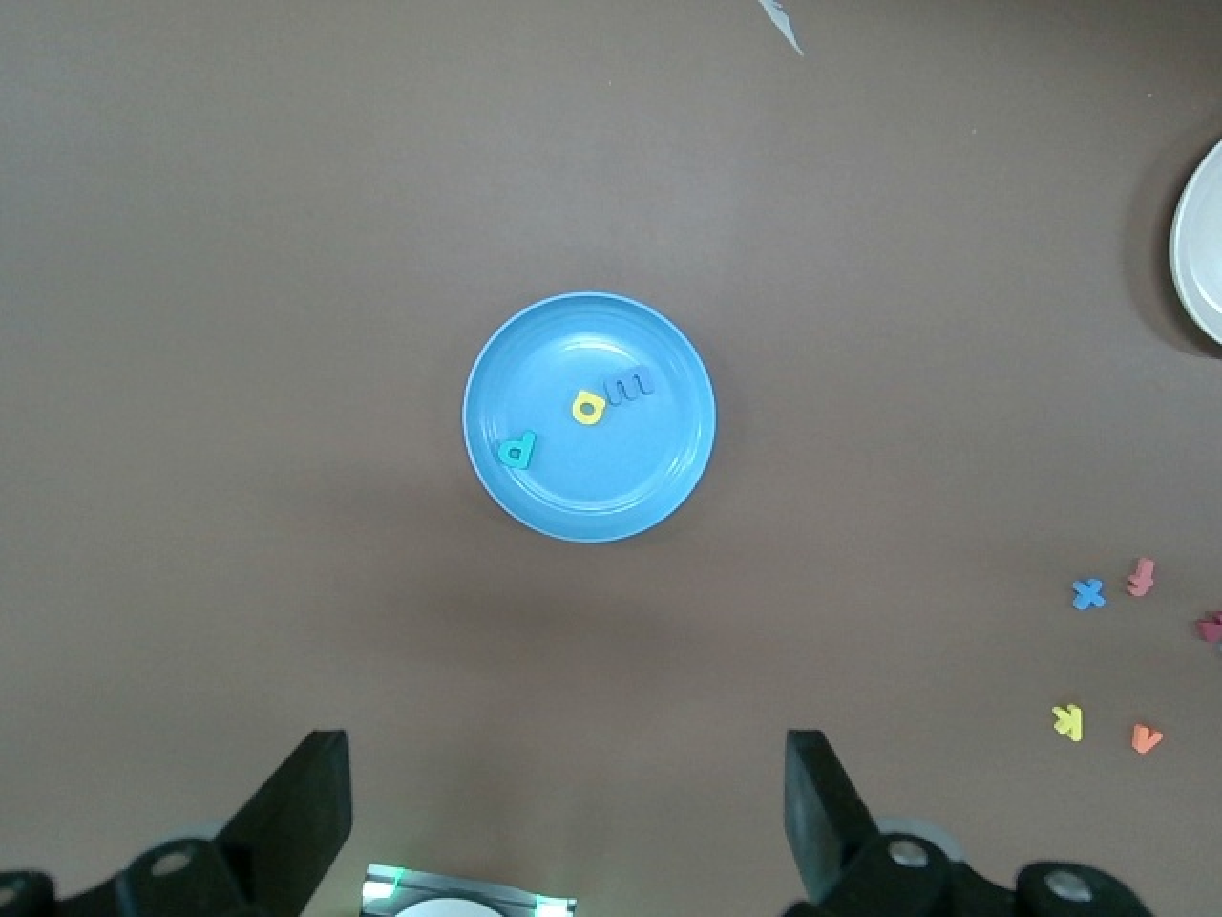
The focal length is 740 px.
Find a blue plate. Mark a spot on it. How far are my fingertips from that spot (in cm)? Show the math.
Where the fingertips would meet: pixel (570, 746), depth ~ 16.4 cm
Blue plate: pixel (659, 480), depth ~ 60.2 cm
Ahead = object depth - fingertip depth = 60.2 - 16.4 = 43.8 cm
Right of the fingertips ~ 4.5 cm
Down from the fingertips ~ -5.1 cm
Total distance = sqrt(ahead**2 + right**2 + down**2) = sqrt(43.8**2 + 4.5**2 + (-5.1)**2) = 44.3 cm
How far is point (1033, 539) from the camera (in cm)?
63.5
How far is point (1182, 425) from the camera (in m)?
0.62
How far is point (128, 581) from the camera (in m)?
0.62
